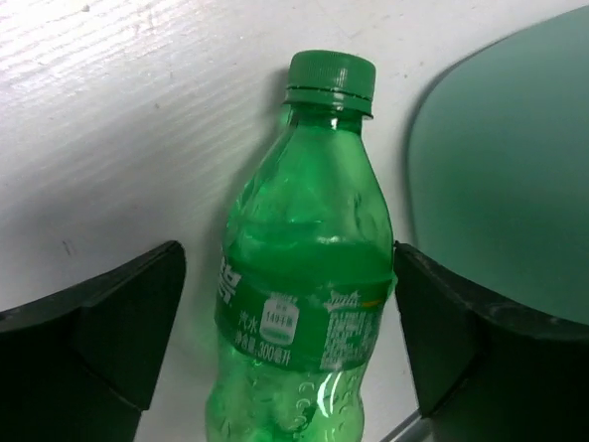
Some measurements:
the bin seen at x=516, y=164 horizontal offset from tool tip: Right by 77 mm.
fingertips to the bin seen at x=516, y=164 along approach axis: 11 mm.
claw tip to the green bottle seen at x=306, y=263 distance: 35 mm.
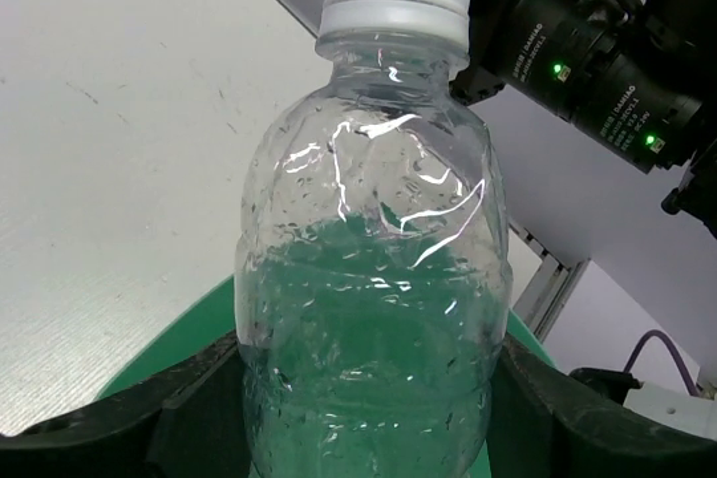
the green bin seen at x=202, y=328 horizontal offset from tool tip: Left by 71 mm.
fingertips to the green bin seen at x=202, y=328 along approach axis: 34 mm.
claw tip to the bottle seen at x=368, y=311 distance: 46 mm.
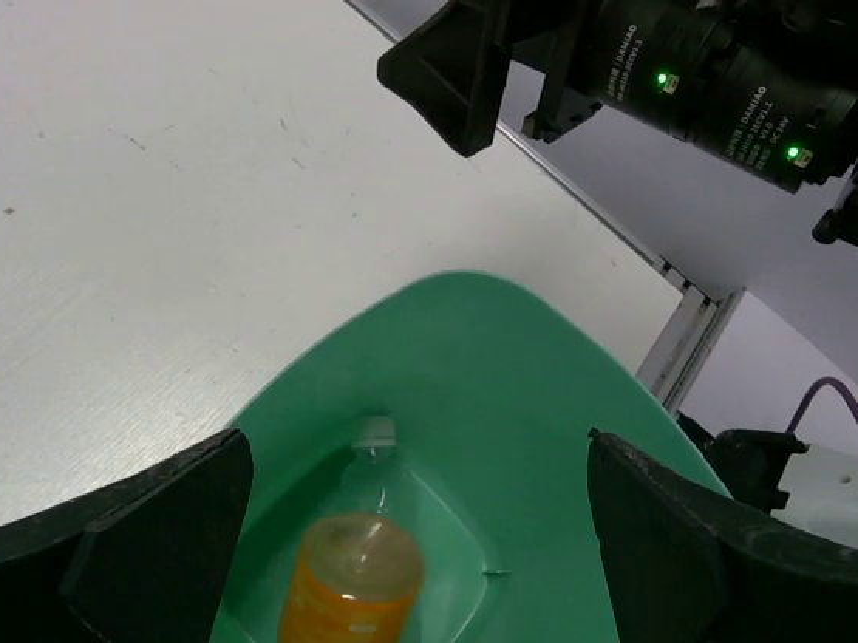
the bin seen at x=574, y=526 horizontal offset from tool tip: Right by 85 mm.
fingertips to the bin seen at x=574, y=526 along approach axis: 77 mm.
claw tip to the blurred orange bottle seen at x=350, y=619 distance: 219 mm.
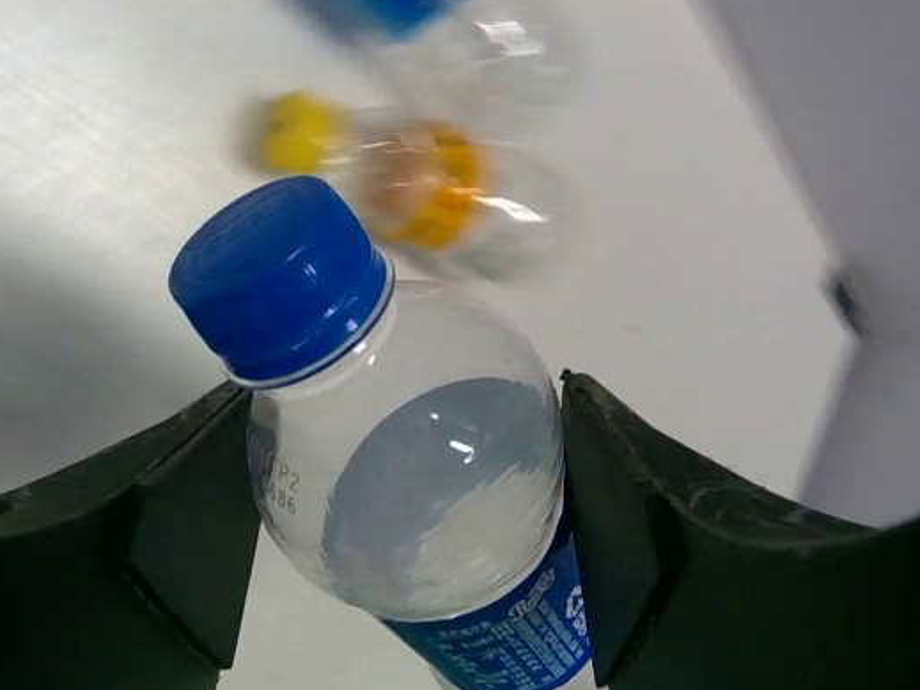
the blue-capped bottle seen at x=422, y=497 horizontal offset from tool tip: Right by 2 mm.
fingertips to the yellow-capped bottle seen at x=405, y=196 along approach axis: 136 mm.
